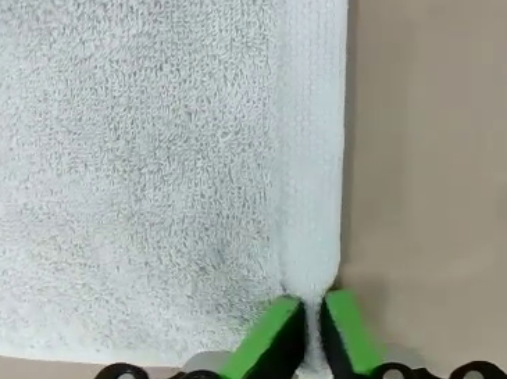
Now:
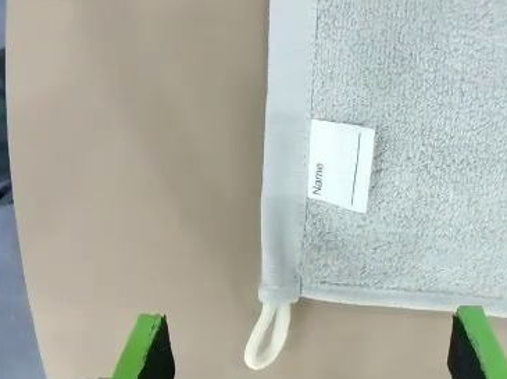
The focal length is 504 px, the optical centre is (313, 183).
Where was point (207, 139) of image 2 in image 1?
out of view
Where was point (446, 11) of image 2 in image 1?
out of view
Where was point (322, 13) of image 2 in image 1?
out of view
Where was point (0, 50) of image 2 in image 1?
out of view
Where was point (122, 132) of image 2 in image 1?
out of view
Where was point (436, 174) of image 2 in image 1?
out of view
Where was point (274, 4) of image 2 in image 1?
out of view
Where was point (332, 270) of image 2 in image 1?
out of view
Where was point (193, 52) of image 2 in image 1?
out of view
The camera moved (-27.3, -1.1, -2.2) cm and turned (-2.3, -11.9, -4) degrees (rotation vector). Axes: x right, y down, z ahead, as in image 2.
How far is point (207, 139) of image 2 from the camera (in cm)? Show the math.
Same point in image 1: out of view, so can't triangulate
Depth ≈ 19.9 cm
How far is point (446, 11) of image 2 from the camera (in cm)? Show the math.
Same point in image 1: out of view, so can't triangulate
Depth ≈ 17.4 cm
